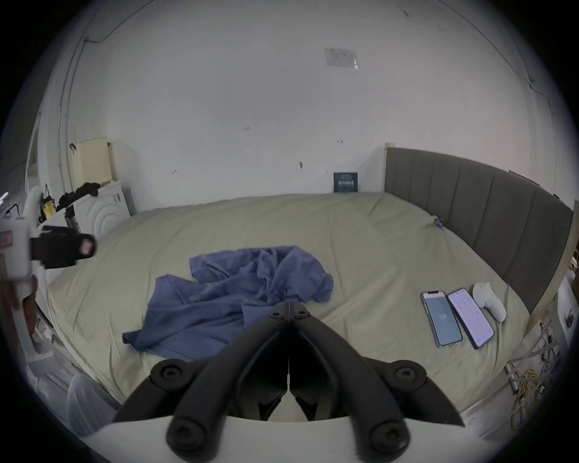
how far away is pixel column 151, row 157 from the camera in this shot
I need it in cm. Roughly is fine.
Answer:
Roughly 103 centimeters
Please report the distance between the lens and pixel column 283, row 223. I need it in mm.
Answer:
Roughly 678 millimeters
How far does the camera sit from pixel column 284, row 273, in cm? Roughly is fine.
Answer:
Roughly 36 centimeters
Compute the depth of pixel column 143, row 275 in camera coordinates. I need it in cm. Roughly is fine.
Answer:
Roughly 41 centimeters
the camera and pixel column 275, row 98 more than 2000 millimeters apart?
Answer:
No
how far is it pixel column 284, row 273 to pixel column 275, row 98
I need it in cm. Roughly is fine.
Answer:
Roughly 109 centimeters
